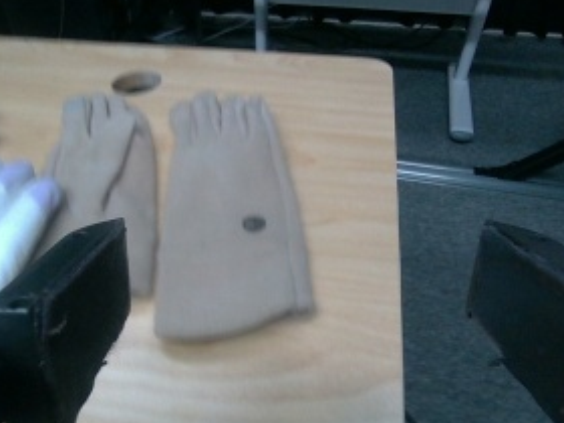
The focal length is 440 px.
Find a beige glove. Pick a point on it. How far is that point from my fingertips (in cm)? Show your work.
Where the fingertips would meet: at (289, 250), depth ≈ 11.2 cm
Beige glove: at (232, 262), depth ≈ 26.1 cm
Ahead = object depth - fingertip depth = 26.1 - 11.2 = 14.9 cm
Right of the fingertips ≈ -2.2 cm
Down from the fingertips ≈ 1.6 cm
Distance = √(ahead² + right² + down²) = √(14.9² + (-2.2)² + 1.6²) = 15.1 cm
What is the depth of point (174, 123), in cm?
37.9
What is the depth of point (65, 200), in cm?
32.3
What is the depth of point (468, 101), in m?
1.446
